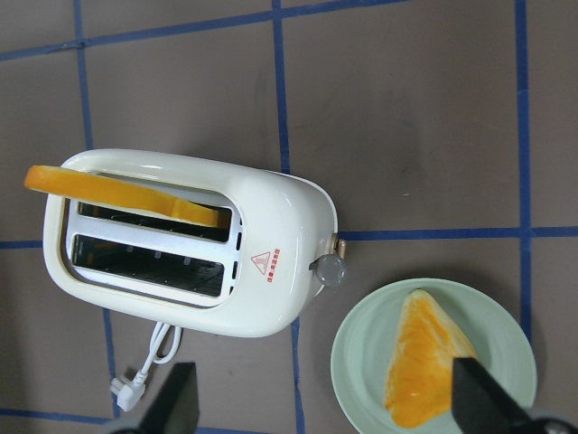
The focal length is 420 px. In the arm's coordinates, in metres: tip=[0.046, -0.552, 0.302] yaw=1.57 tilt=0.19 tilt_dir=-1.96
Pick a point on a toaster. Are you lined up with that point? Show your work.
Toaster: pixel (241, 279)
Where the gripper would land: (352, 259)
Offset right in the image ≈ -0.074 m
Offset up in the image ≈ 0.008 m (as if seen from straight overhead; perspective puts the point's pixel below the landing spot)
Image right, in the arm's axes = (cos(yaw), sin(yaw)) = (cos(1.57), sin(1.57)) = (0.001, 1.000)
Image up, in the arm's axes = (-sin(yaw), cos(yaw)) = (-1.000, 0.001)
Move = offset right × image right + offset up × image up = -0.074 × (0.001, 1.000) + 0.008 × (-1.000, 0.001) = (-0.008, -0.074) m
New position = tip + move = (0.046, -0.552) + (-0.008, -0.074) = (0.038, -0.626) m
Distance to move = √((-0.008)² + (-0.074)²) = 0.074 m
Lined up (within 0.02 m)? 0.074 ≥ 0.02, so no
